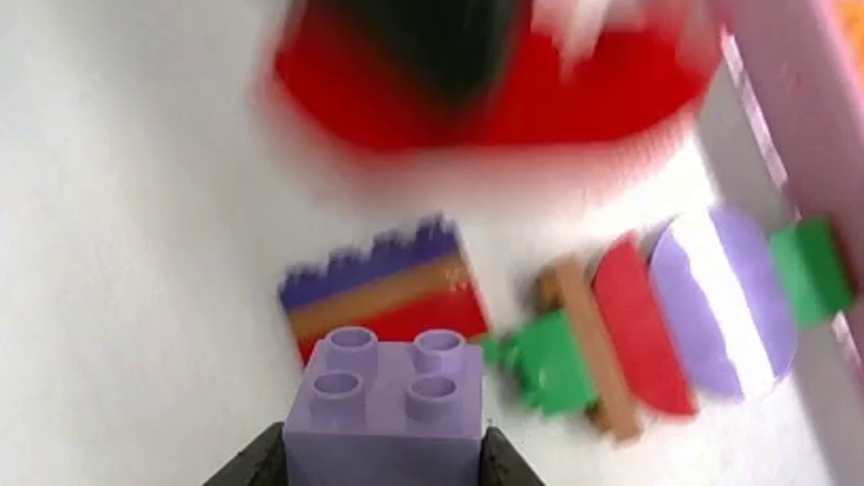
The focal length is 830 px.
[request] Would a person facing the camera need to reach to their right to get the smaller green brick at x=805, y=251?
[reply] no
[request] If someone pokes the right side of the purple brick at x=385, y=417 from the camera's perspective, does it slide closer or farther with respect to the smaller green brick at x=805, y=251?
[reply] farther
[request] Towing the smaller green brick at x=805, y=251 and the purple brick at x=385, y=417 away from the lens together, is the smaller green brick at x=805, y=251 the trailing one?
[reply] no
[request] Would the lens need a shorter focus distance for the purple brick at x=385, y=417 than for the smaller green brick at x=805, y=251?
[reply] yes
